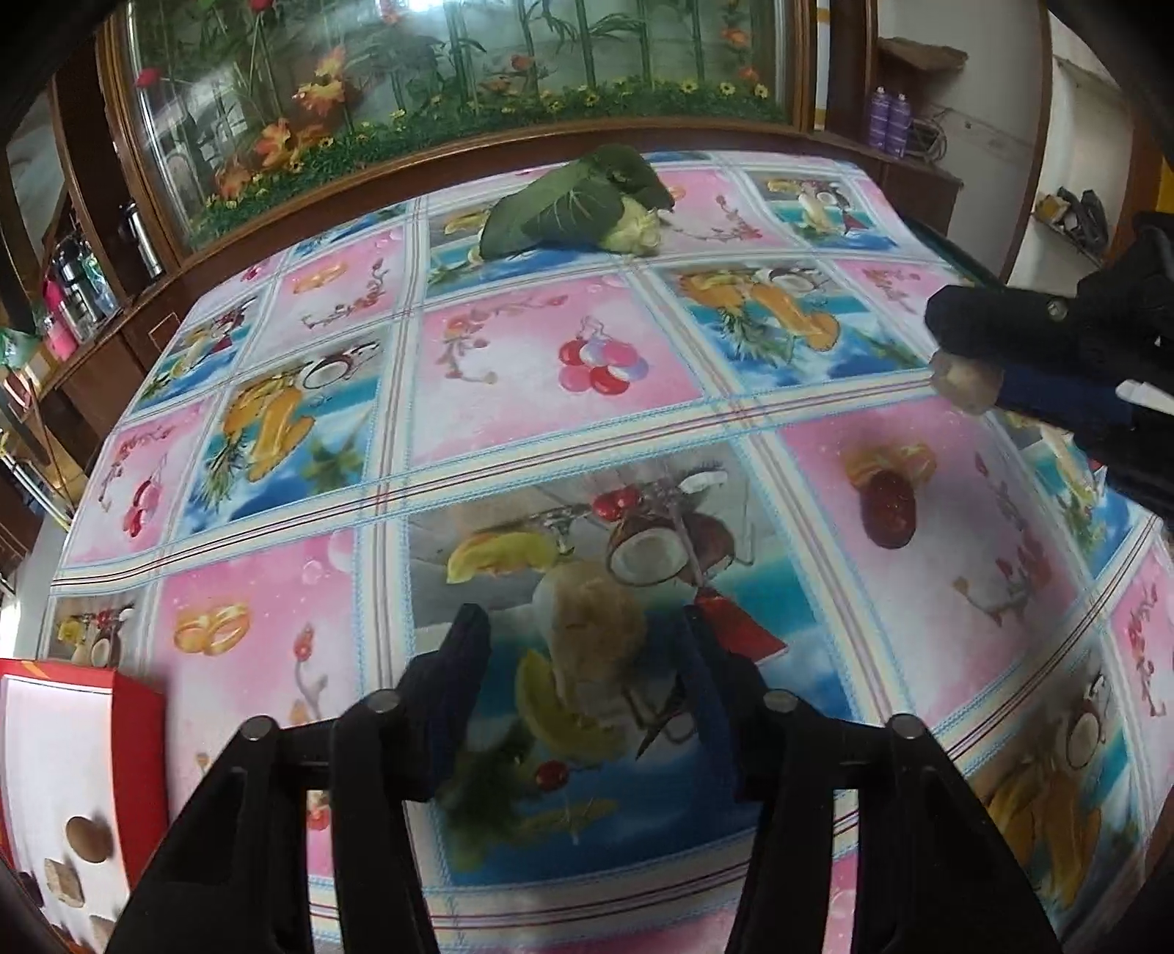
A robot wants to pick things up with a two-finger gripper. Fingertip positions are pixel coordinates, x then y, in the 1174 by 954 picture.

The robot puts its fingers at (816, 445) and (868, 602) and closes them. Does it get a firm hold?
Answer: No

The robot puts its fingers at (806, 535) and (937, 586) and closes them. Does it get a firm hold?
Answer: No

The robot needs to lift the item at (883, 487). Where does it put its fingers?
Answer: [[842, 516], [924, 515]]

